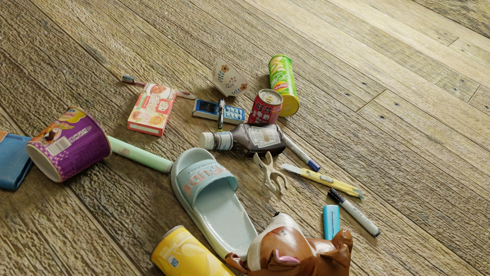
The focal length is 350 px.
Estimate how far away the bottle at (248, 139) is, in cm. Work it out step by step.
Edges: (199, 139), (284, 139)
Real span parallel to the image plane ≈ 18.6 cm
Span in pixels = 284 - 199 = 85 px
Distance = focal length × real span / span in pixels = 350 × 18.6 / 85 = 76.6 cm
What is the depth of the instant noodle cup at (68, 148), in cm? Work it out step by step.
Edges: (41, 171), (98, 123)
Real span parallel to the image plane ≈ 12.9 cm
Span in pixels = √((98 - 41)² + (171 - 123)²) = 75 px
Distance = focal length × real span / span in pixels = 350 × 12.9 / 75 = 60.2 cm
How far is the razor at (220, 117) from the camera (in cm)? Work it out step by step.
Edges: (222, 98), (218, 131)
Real span parallel to the image plane ≈ 7.6 cm
Span in pixels = √((222 - 218)² + (131 - 98)²) = 33 px
Distance = focal length × real span / span in pixels = 350 × 7.6 / 33 = 80.6 cm
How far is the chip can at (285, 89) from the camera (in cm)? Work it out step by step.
Edges: (277, 54), (289, 116)
Real span parallel to the image plane ≈ 17.4 cm
Span in pixels = √((289 - 277)² + (116 - 54)²) = 63 px
Distance = focal length × real span / span in pixels = 350 × 17.4 / 63 = 96.7 cm
